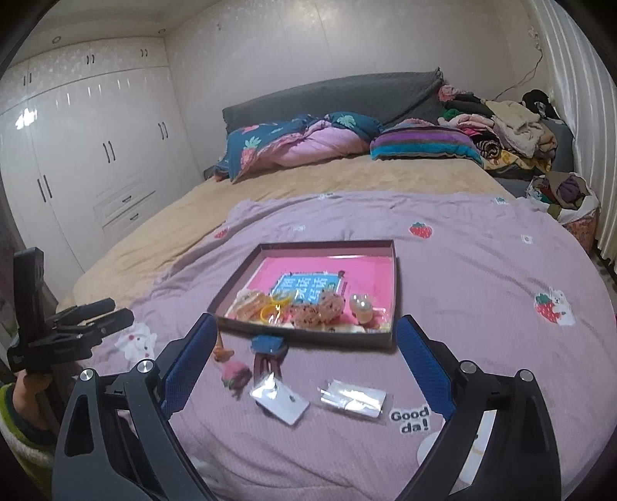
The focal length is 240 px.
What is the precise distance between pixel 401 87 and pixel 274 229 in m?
1.856

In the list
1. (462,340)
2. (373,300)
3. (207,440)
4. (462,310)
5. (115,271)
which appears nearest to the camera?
(207,440)

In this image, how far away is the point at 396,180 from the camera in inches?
33.35

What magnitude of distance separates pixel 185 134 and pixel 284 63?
1551 millimetres

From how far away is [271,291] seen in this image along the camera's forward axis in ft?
1.468

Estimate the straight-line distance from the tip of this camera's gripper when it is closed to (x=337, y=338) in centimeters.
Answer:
19.2

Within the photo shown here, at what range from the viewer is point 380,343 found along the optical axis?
0.287m

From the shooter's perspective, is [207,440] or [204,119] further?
[204,119]

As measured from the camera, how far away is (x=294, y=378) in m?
0.284

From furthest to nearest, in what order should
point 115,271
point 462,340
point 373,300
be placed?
point 115,271, point 373,300, point 462,340

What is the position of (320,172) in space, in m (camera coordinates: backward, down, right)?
(-1.176, -0.421, 0.073)

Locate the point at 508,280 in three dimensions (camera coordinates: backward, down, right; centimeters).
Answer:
(-30.7, 4.9, 36.3)

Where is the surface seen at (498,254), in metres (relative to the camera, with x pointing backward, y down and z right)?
(-0.363, 0.003, 0.387)

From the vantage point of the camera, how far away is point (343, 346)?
30.9 cm

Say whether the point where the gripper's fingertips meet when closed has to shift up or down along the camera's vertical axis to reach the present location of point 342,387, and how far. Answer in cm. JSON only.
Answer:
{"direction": "down", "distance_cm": 12.9}

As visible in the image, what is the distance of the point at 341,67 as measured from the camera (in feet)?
5.610

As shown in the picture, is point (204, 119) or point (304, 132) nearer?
point (304, 132)

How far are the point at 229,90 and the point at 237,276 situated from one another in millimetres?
2552

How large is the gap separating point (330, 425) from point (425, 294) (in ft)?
0.824

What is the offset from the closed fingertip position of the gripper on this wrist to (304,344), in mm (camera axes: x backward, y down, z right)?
(-200, 97, -4)

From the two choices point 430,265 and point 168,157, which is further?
point 168,157

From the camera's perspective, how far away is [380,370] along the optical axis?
26.7 cm

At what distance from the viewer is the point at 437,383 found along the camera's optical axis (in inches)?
2.71

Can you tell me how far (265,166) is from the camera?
4.684ft

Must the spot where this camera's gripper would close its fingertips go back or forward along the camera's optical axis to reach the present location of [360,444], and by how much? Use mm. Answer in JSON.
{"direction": "forward", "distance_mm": 61}

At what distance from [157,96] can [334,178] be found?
8.594ft

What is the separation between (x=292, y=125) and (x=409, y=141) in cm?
72.8
